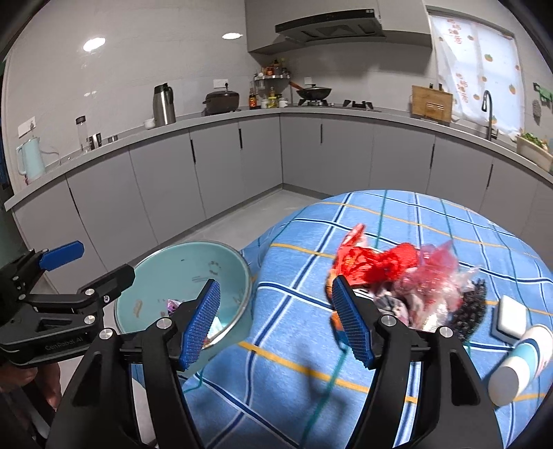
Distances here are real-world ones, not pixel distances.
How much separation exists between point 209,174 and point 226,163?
0.151 m

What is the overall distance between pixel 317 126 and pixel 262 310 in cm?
155.9

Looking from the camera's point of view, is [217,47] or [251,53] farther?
[251,53]

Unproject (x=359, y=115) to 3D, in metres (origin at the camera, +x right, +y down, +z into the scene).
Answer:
(0.578, -0.742, 1.205)

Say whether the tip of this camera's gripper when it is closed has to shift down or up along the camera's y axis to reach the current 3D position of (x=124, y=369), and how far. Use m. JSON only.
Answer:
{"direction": "down", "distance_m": 0.017}

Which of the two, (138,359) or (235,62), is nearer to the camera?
(138,359)

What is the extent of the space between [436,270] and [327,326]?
5.26 inches

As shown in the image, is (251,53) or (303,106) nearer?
(303,106)

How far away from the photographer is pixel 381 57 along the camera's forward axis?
4.076ft

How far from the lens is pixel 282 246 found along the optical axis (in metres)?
0.314

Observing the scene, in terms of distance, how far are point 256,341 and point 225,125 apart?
1.418 m

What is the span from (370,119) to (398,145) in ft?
0.822

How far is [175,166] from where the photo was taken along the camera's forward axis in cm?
115.5

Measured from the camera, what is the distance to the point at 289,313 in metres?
0.209

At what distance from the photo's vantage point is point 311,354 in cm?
16.7

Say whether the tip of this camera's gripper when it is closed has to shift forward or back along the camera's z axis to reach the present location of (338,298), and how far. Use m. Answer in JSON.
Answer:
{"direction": "back", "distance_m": 0.026}

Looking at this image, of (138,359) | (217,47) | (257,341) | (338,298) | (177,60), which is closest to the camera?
(138,359)

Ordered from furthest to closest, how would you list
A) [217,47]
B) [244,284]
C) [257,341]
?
1. [217,47]
2. [244,284]
3. [257,341]

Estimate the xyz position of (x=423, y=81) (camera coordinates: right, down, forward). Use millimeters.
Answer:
(1245, -1199, 1118)

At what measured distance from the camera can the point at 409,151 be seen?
1.102 m

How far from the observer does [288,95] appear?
206.9cm

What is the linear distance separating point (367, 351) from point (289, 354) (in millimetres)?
130

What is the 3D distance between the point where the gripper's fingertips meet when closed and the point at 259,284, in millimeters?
137

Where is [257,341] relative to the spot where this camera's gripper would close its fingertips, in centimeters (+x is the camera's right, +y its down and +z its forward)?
(-1.6, 7.3, 5.4)

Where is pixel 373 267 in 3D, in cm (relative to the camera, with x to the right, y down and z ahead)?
(11.6, 4.7, 22.5)

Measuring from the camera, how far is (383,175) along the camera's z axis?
1308 millimetres

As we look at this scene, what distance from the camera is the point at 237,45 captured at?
5.185ft
